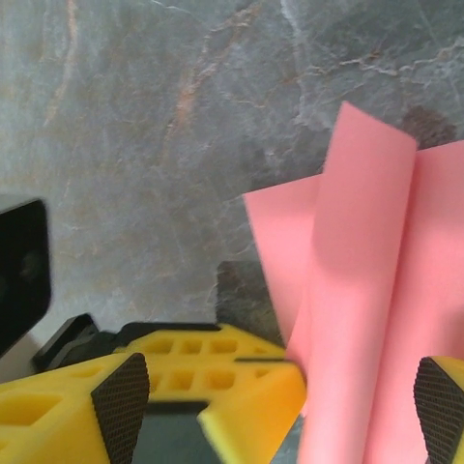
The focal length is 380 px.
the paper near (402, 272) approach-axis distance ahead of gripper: 0.016m.
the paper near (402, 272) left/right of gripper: Right.
